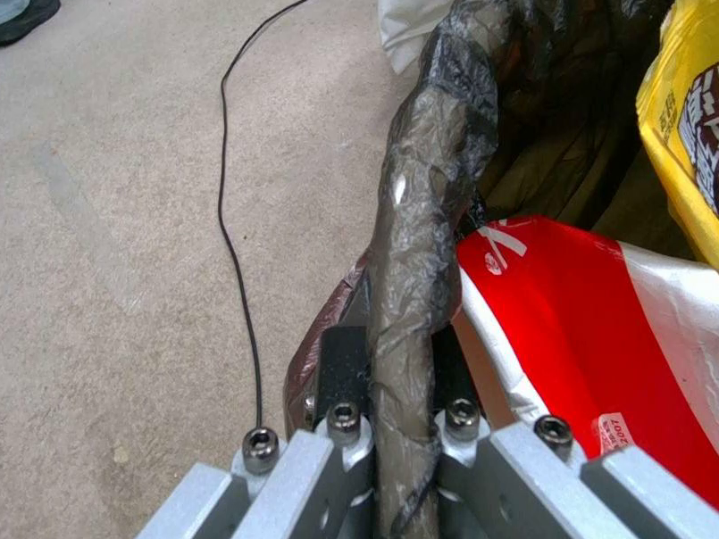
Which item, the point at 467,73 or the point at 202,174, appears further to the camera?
the point at 202,174

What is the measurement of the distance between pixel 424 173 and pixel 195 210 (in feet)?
1.925

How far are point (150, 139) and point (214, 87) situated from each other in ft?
0.486

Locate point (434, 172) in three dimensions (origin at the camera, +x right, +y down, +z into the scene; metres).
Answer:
(0.024, -0.023, 0.139)

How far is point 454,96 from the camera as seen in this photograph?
15.3 cm

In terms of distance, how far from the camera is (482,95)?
16.0 cm

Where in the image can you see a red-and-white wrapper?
(598,330)

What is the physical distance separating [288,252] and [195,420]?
7.82 inches

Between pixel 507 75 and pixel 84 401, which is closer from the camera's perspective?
pixel 507 75

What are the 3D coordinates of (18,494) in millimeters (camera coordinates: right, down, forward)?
(-356, 176, 437)

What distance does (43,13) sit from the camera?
1.183 meters

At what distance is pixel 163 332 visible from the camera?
53.4 centimetres

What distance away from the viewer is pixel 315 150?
0.694 metres

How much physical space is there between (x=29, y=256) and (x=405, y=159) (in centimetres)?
72.2

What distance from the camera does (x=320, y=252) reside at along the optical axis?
0.568 meters

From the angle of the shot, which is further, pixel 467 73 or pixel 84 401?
pixel 84 401

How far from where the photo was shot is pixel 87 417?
479 mm

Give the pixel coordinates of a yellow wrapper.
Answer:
(713, 133)

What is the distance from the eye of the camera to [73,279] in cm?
60.7
